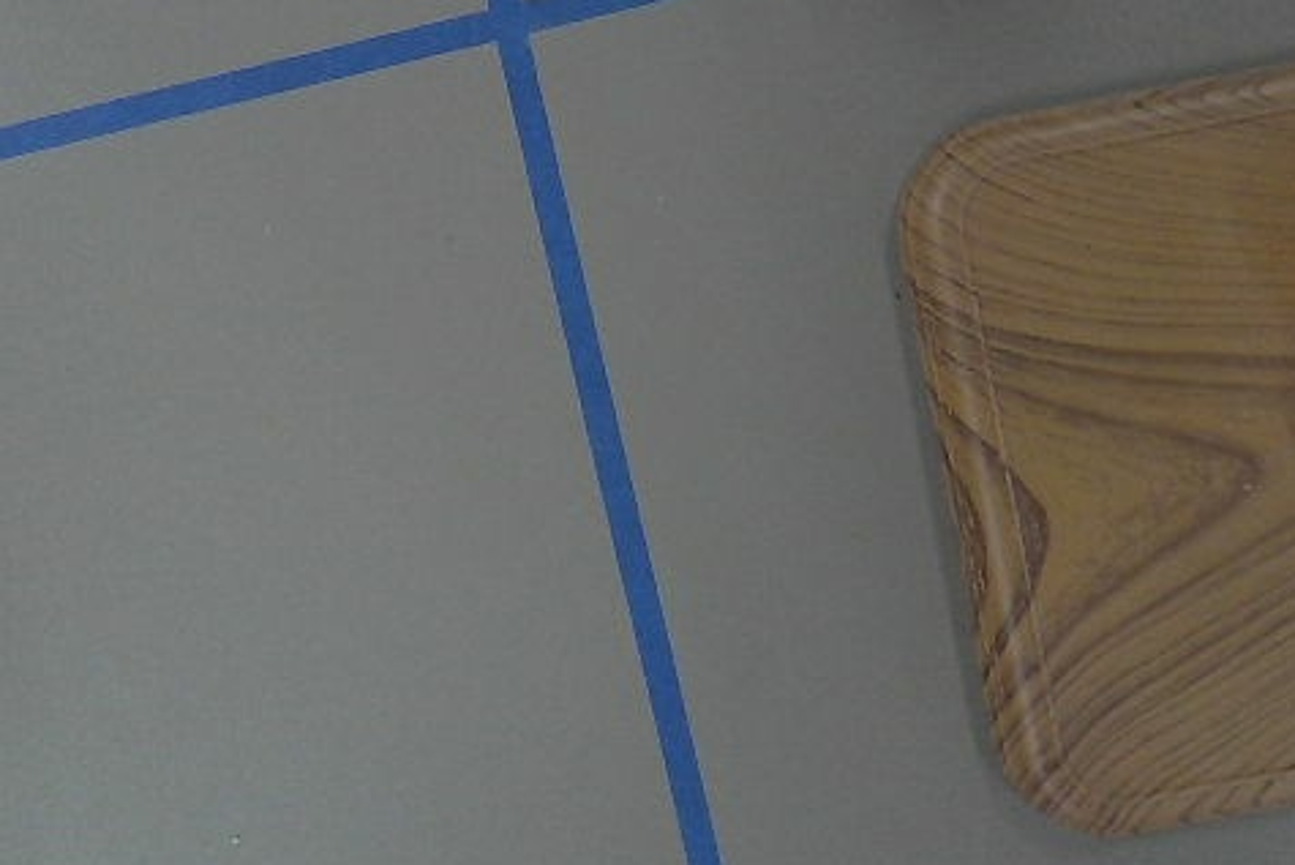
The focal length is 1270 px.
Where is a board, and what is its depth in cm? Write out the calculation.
Pixel: (1149, 443)
Opposite edges: (1125, 96), (1125, 833)
Span in the image = 833 - 96 = 737 px
Actual span ~ 21.9 cm
Distance from the camera = focal length * actual span / span in the image = 1270 * 21.9 / 737 = 37.7 cm
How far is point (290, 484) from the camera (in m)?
0.396
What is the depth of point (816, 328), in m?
0.390
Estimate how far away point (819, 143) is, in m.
0.389
